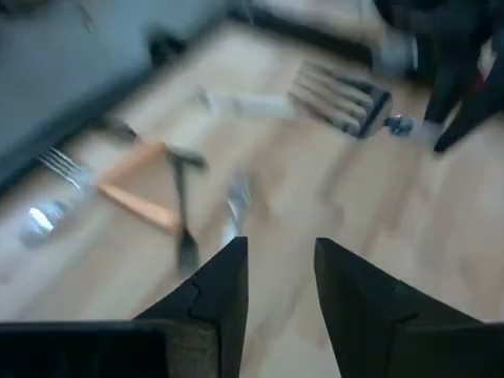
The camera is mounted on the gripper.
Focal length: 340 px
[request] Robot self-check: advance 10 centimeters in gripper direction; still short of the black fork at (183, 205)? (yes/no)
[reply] Yes.
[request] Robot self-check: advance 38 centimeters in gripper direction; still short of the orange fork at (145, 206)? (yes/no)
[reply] No.
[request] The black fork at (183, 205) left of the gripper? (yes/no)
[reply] Yes.
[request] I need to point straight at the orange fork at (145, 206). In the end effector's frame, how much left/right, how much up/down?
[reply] You'd move 13.6 centimeters left and 9.7 centimeters down.
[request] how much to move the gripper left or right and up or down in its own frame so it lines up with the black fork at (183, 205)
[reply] Shift 9.5 centimeters left and 10.1 centimeters down.
